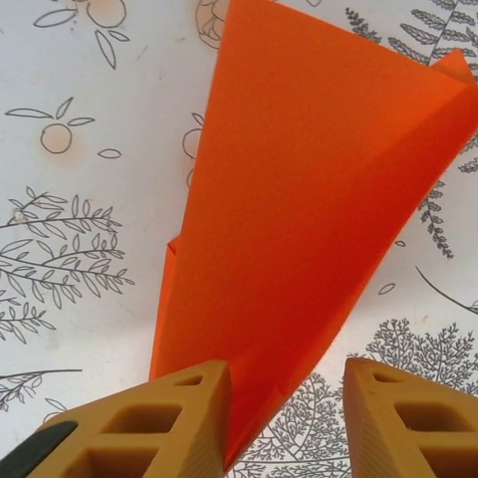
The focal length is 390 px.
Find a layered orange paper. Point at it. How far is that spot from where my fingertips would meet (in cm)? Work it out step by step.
Where the fingertips would meet: pixel (288, 381), depth ≈ 9.4 cm
Layered orange paper: pixel (330, 133), depth ≈ 10.6 cm
Forward = object depth - fingertip depth = 10.6 - 9.4 = 1.2 cm
Right of the fingertips ≈ 1.1 cm
Down from the fingertips ≈ -6.2 cm
Distance = √(forward² + right² + down²) = √(1.2² + 1.1² + (-6.2)²) = 6.4 cm
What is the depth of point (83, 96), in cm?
10.6
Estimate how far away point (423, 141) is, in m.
0.110
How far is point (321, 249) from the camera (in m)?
0.112
